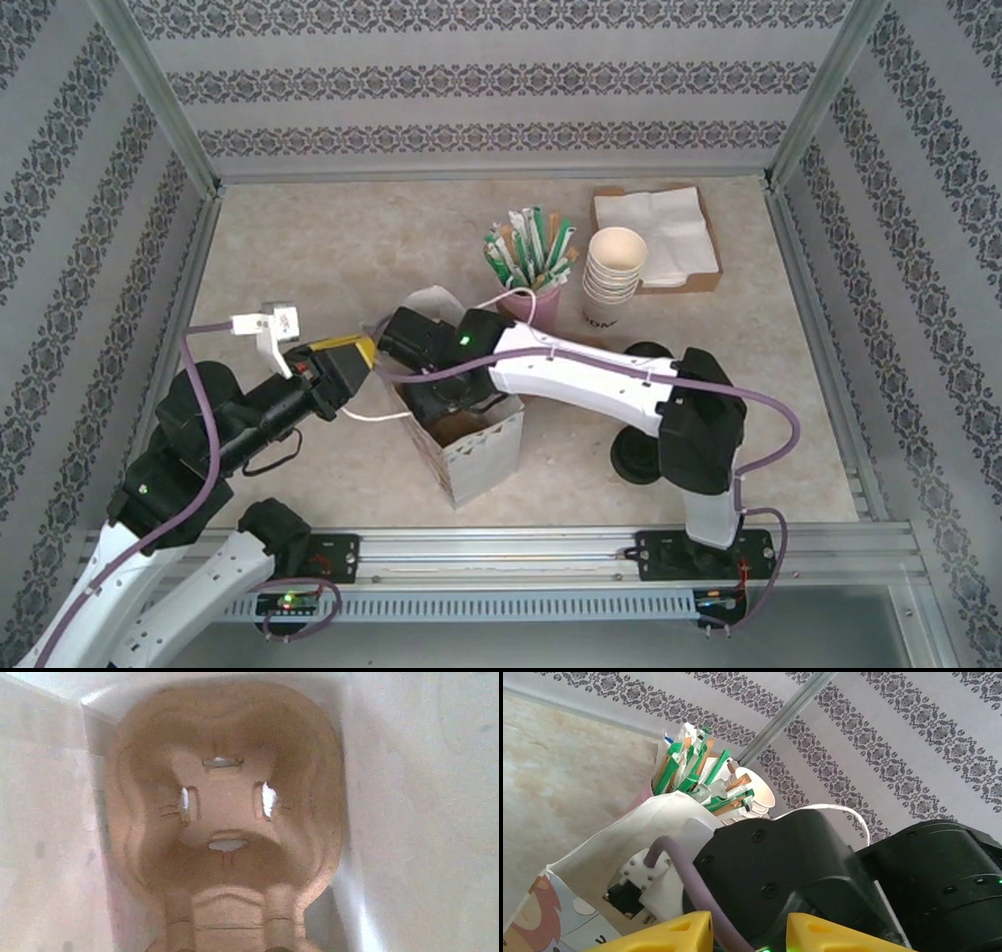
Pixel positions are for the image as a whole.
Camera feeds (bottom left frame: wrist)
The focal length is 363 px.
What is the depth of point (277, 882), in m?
0.168
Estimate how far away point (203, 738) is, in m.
0.171
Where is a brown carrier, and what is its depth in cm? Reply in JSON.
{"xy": [226, 846], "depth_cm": 19.8}
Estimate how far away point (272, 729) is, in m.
0.161
